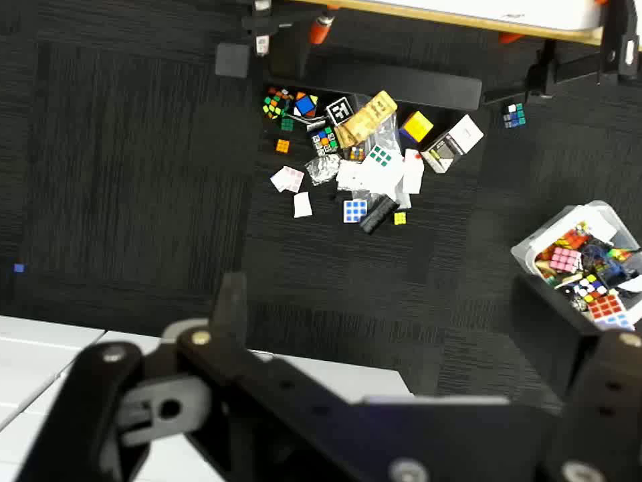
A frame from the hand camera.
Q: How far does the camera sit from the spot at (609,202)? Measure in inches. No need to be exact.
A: The camera is 62in from the spot at (609,202).
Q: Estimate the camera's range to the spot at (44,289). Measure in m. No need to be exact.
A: 1.44m or so.
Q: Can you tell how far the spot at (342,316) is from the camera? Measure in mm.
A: The depth is 1545mm.
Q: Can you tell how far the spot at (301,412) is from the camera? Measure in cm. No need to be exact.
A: The depth is 8cm.
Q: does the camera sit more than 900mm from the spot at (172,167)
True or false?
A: true
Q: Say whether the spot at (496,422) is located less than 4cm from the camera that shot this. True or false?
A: false
